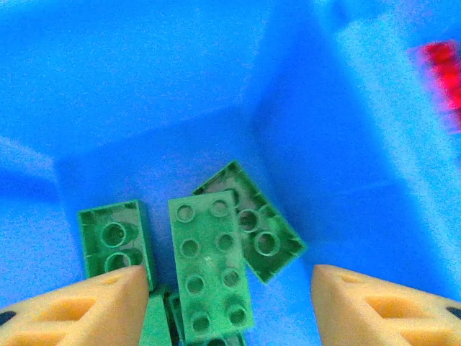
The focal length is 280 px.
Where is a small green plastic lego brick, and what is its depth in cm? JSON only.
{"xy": [114, 230], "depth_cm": 15.4}
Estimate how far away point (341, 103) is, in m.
0.088
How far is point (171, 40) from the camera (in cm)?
10.2
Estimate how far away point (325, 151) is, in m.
0.107
